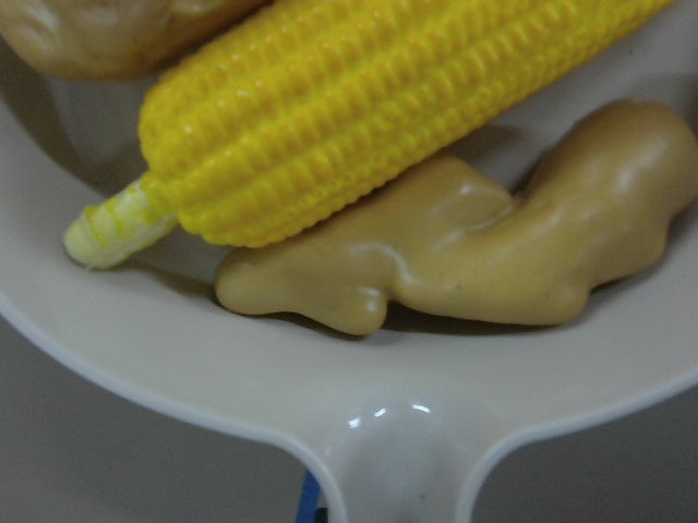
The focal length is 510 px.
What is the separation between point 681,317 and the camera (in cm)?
12.5

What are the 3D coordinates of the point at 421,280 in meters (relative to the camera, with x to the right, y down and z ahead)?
(0.019, 0.004, 0.134)

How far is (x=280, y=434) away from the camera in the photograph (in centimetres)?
11.2

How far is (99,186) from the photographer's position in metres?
0.155

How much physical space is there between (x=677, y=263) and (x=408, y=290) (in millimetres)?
74

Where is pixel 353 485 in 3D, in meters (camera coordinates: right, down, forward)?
(0.001, 0.047, 0.107)

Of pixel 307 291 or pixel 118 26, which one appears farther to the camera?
pixel 307 291

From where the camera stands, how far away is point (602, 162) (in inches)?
5.24

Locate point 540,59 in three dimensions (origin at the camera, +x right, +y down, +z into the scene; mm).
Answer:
(45, -48, 118)

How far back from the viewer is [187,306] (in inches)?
5.56

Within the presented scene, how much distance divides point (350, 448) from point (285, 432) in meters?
0.015

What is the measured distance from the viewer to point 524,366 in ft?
0.428

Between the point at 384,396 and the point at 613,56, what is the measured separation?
4.99 inches

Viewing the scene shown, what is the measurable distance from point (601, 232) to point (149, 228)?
0.379 feet

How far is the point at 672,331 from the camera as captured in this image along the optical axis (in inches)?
4.83

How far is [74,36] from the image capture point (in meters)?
0.116

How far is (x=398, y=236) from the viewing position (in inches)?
5.33

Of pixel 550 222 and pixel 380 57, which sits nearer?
pixel 380 57

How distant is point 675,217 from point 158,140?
0.140 meters

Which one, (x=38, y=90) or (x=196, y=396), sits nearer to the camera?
(x=196, y=396)

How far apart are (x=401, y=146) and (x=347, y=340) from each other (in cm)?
5.7
